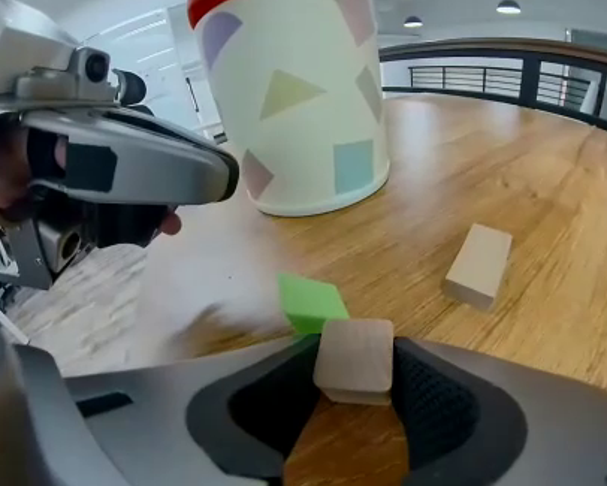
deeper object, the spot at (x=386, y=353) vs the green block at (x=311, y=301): the green block at (x=311, y=301)
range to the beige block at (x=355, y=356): 91 mm
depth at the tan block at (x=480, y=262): 111 mm
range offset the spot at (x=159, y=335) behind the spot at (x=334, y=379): 73 mm
